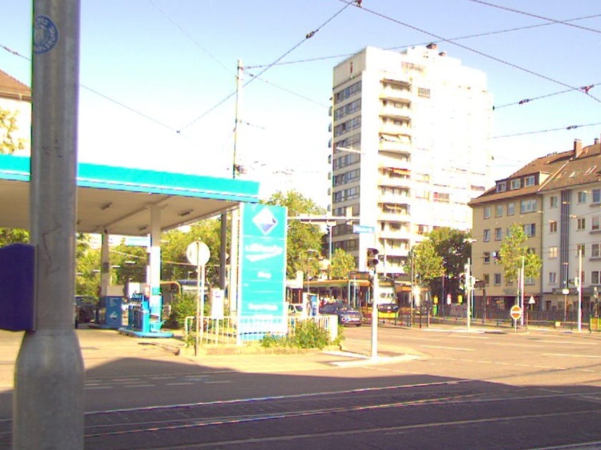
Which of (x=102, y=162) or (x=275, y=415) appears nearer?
(x=275, y=415)

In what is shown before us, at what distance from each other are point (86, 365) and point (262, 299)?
6.17 meters

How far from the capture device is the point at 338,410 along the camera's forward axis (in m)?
8.46

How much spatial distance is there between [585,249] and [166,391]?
233ft

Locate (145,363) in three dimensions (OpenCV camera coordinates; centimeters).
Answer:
(-330, 286, 1531)

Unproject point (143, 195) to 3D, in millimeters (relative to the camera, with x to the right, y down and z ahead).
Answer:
(-5467, -935, 25849)

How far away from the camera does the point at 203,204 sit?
90.9ft

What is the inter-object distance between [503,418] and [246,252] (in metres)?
12.8

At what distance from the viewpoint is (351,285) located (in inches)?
1997

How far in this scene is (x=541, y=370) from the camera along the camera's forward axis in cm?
1356

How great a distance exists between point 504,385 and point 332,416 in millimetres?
4183

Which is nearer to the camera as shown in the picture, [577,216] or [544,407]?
[544,407]

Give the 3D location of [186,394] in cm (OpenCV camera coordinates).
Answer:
(-158, 228, 991)

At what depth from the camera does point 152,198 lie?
25.8m

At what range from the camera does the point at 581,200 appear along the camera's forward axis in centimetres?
7459

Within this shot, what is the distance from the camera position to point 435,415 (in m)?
8.10

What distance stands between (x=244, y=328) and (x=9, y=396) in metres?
9.98

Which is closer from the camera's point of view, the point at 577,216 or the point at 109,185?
the point at 109,185

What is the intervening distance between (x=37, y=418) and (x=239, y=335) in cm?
1267

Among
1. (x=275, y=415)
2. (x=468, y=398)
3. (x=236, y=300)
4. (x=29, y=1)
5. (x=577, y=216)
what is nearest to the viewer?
(x=29, y=1)

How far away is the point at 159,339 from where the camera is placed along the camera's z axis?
21754mm

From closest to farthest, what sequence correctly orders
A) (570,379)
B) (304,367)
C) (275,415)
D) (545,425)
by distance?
(545,425) < (275,415) < (570,379) < (304,367)

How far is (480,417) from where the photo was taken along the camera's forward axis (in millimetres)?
7918
